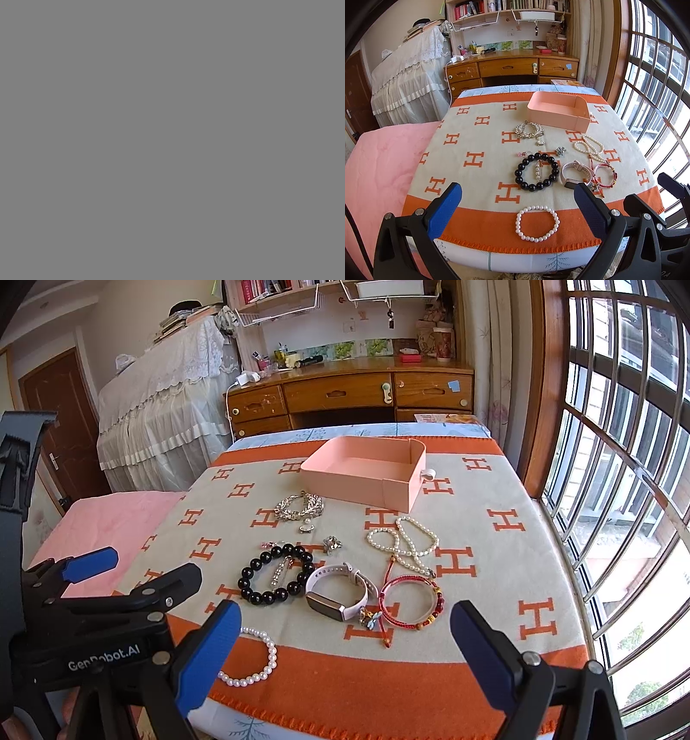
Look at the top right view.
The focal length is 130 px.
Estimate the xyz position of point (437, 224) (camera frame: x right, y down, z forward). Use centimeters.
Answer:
(-5.1, 5.0, 6.3)

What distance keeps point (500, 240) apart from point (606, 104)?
23.27 inches

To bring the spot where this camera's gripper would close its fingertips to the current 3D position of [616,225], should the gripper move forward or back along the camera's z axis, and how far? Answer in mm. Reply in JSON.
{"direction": "back", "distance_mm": 81}

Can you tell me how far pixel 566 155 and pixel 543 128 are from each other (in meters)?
0.11

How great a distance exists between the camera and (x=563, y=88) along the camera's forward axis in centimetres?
54.7

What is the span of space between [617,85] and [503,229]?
3.497ft

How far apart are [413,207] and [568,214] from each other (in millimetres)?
337

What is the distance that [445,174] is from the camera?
0.28 m

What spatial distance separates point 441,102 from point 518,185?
1259 millimetres

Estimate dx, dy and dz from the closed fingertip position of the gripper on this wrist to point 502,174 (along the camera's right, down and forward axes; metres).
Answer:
(-0.029, 0.025, 0.143)

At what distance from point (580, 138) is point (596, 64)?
3.002ft

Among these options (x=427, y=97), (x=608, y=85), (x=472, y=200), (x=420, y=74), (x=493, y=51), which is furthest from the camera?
(x=493, y=51)

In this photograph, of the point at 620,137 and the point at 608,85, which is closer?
the point at 620,137

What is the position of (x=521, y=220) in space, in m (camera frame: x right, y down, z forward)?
(0.009, 0.129, 0.207)

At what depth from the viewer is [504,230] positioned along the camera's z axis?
0.20m

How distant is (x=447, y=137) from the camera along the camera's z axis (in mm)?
362

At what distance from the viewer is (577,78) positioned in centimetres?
95.1

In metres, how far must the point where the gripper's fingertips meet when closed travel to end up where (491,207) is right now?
0.13

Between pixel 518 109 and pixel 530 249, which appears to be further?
pixel 518 109

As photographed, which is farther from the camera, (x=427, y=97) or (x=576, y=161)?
(x=427, y=97)

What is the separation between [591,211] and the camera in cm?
7.5

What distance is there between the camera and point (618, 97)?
0.73 metres

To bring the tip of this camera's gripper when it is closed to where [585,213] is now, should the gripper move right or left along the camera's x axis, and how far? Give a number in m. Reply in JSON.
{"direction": "right", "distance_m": 0.053}

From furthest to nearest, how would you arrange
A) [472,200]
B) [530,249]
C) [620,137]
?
[620,137]
[472,200]
[530,249]

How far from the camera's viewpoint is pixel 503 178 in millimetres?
267

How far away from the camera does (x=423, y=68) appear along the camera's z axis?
856 millimetres

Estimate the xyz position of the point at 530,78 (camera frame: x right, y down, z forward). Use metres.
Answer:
(0.121, -0.587, 1.047)
